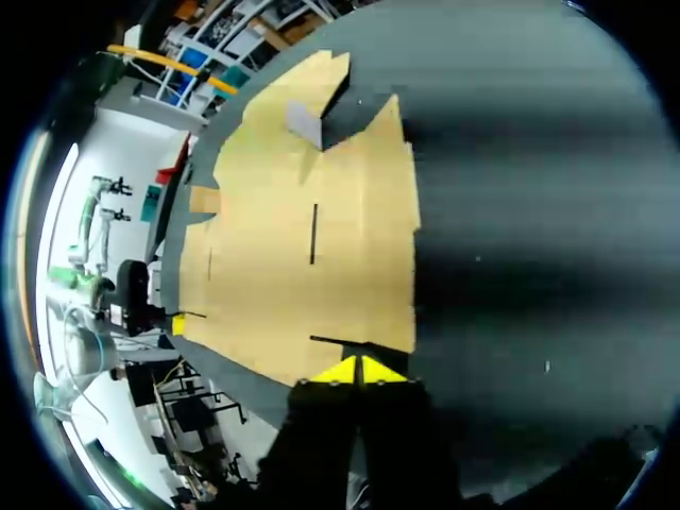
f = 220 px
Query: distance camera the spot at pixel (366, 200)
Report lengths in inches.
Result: Depth: 5.1 in.
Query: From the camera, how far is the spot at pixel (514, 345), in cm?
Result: Maybe 8.0 cm.
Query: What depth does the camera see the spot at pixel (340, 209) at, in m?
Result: 0.140 m, roughly.
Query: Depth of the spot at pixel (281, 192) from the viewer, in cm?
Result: About 17.9 cm.
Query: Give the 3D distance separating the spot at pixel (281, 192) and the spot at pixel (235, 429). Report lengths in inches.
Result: Around 100.7 in.
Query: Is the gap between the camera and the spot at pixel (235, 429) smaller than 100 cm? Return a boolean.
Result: False
